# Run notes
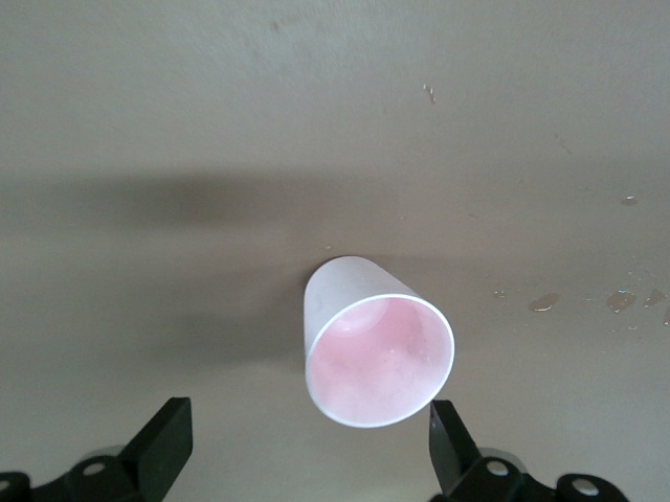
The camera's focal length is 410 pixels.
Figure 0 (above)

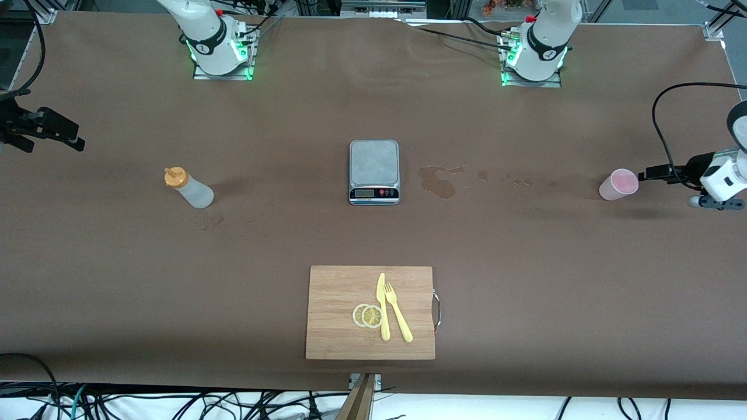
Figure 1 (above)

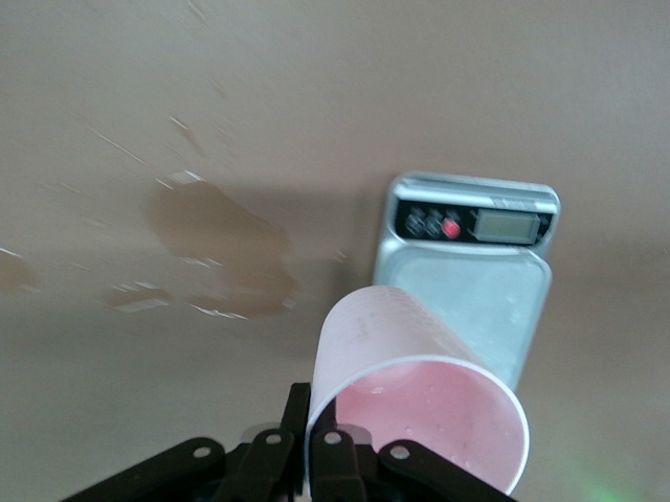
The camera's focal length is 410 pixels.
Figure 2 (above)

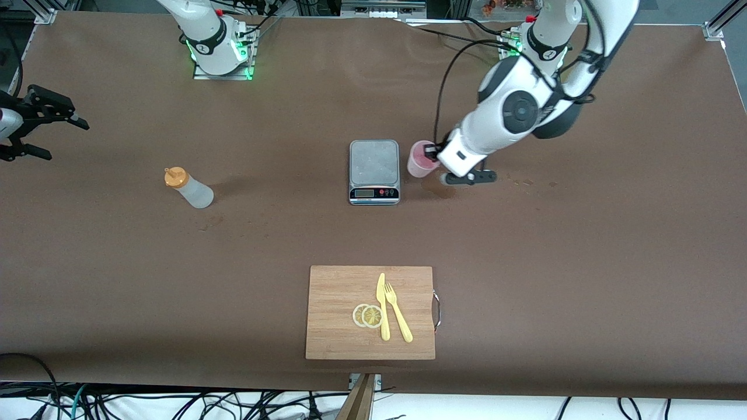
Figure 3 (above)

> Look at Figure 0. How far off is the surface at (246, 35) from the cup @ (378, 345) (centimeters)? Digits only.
19.1
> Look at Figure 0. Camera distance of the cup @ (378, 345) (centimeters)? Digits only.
25.6
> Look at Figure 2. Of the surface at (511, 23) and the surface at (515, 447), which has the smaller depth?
surface at (515, 447)
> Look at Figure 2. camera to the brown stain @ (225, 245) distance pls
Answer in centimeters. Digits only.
29.9
